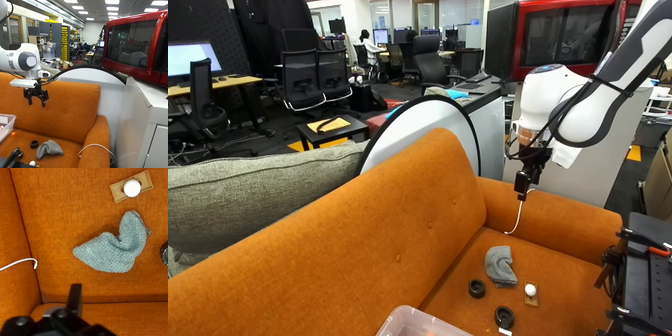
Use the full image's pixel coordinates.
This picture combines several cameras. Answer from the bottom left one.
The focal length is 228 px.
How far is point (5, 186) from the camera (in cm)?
53.3
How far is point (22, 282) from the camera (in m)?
0.595
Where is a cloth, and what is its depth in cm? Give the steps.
Pixel: (118, 256)
Opposite edges: (90, 266), (146, 228)
Apparent span = sqrt((146 - 90)**2 + (266 - 228)**2) = 68 px
Physical span ~ 16.3 cm
Distance from the camera = focal length * physical span / apparent span = 228 * 16.3 / 68 = 54.7 cm
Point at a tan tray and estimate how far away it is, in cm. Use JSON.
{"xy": [146, 180], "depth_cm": 51.8}
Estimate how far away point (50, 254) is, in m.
0.610
